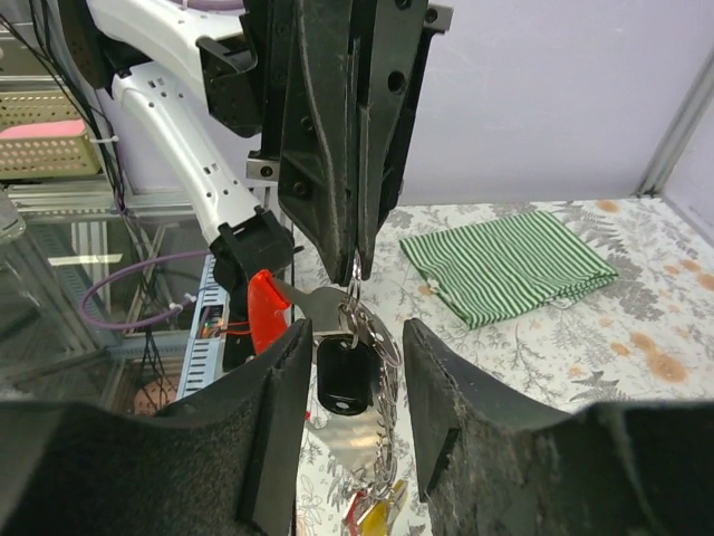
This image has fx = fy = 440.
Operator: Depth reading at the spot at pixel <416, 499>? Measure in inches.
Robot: around 16.7 inches
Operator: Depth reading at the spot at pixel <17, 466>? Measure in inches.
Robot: around 1.2 inches
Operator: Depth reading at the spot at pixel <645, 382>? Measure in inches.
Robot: around 20.9 inches
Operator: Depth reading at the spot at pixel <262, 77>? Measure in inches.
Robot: around 11.3 inches
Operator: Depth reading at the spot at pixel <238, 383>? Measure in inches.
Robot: around 3.6 inches
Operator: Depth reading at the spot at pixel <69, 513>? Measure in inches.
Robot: around 1.3 inches
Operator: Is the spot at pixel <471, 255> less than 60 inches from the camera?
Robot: yes
